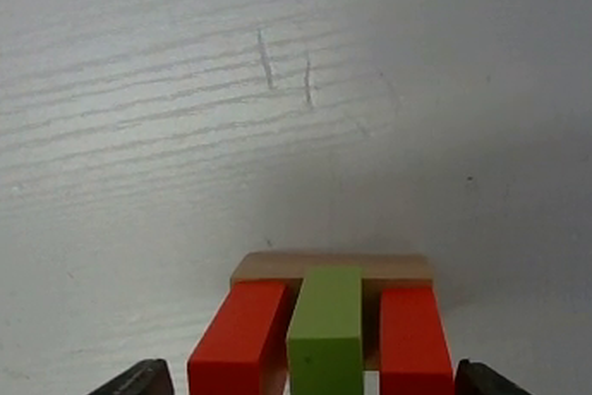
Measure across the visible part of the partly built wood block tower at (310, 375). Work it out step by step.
Real size ≈ 4.7 cm
Endpoints: (187, 375), (452, 375)
Size in pixels = 452 - 187 = 265 px
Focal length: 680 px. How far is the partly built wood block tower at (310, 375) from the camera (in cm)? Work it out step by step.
Depth = focal length × real size / size in pixels = 680 × 4.7 / 265 = 12.1 cm
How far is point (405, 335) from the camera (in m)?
0.135
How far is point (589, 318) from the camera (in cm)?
18.4
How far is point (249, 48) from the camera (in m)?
0.172
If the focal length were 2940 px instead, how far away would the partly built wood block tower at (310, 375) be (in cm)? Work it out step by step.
Depth = focal length × real size / size in pixels = 2940 × 4.7 / 265 = 52.1 cm
